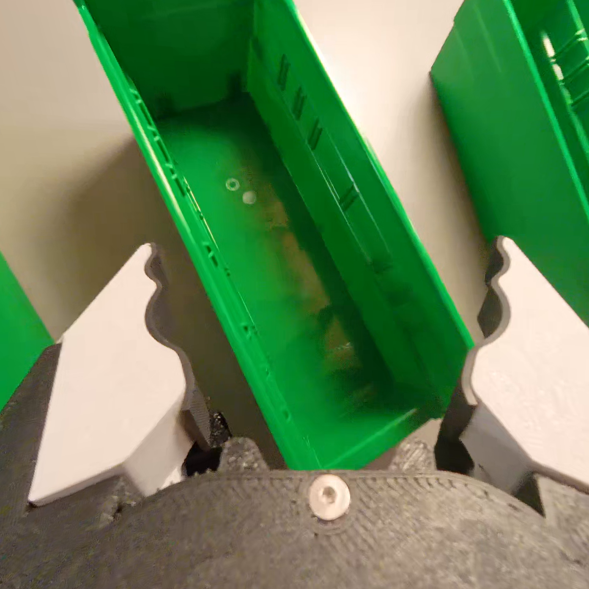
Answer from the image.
<question>Which one's further back, the long green bin at pixel 256,195 or the point at 406,431?</question>
<answer>The long green bin at pixel 256,195, by depth.</answer>
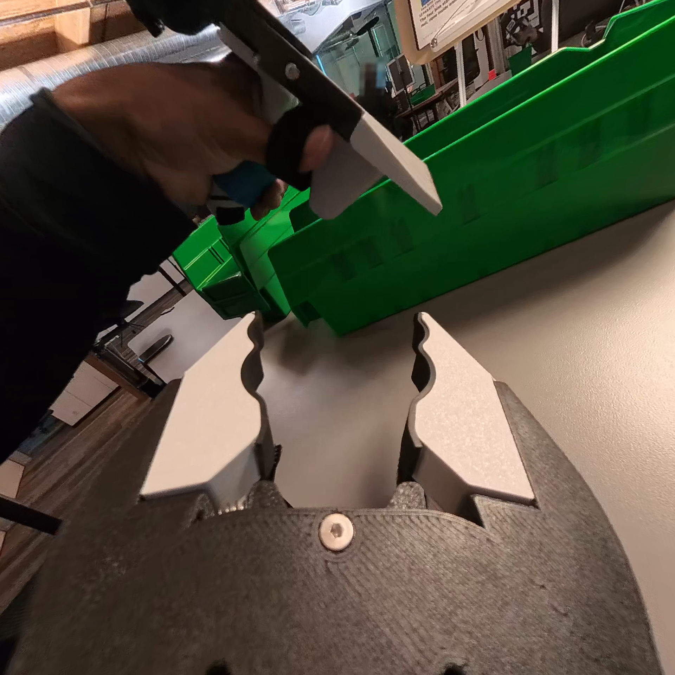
<question>Which one's further back, the green bins at pixel 456,226 or the point at 466,25?</question>
<answer>The point at 466,25, by depth.</answer>
